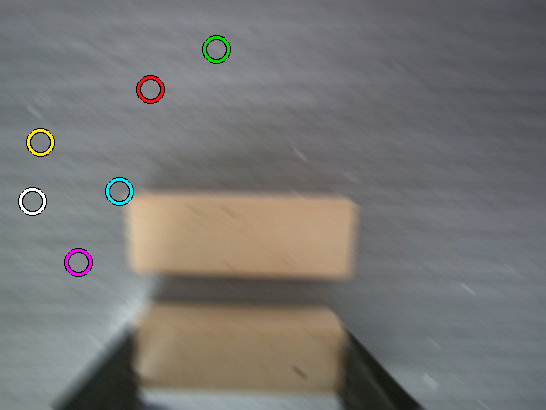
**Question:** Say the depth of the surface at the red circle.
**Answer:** Roughly 7.8 centimeters

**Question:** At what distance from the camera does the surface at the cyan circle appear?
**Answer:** Roughly 8.3 centimeters

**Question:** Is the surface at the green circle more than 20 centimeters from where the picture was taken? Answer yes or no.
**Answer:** No

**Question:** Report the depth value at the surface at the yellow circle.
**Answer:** Roughly 7.8 centimeters

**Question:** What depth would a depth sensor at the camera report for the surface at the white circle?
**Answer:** Roughly 8.1 centimeters

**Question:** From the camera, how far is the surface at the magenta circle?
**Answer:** Roughly 8.6 centimeters

